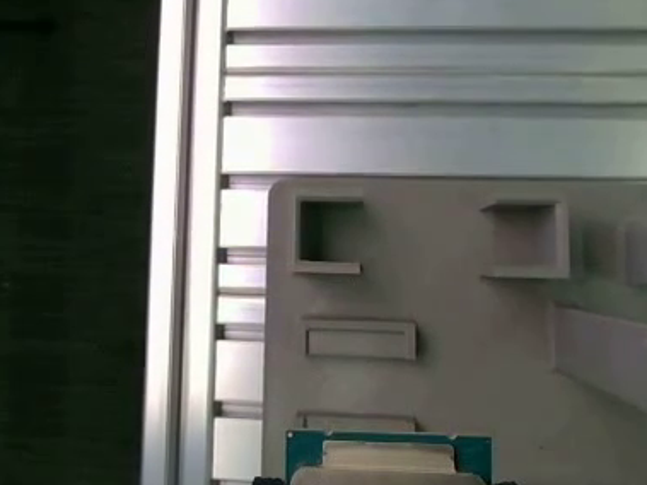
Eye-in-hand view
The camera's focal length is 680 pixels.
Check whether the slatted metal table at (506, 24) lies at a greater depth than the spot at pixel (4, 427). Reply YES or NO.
NO

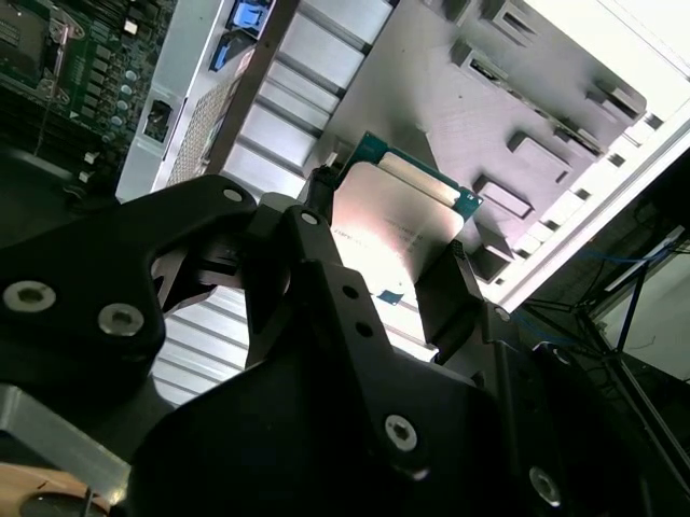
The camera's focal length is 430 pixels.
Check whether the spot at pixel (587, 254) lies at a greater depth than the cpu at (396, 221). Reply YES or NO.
YES

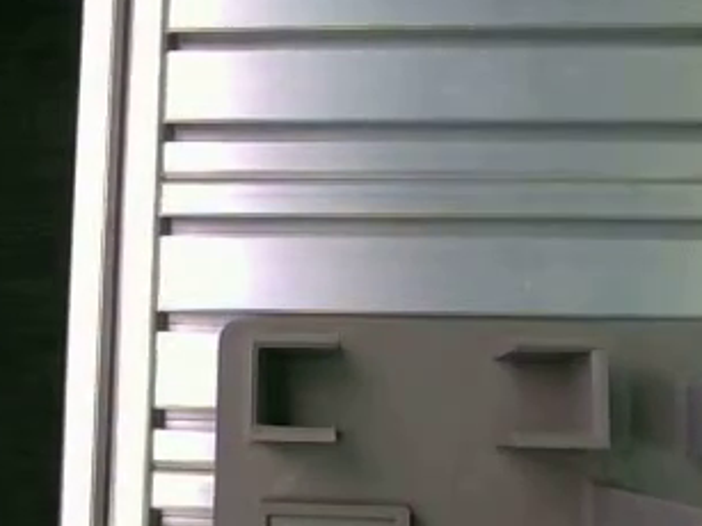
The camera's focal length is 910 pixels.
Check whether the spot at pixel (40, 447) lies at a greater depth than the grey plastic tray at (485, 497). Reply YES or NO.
YES

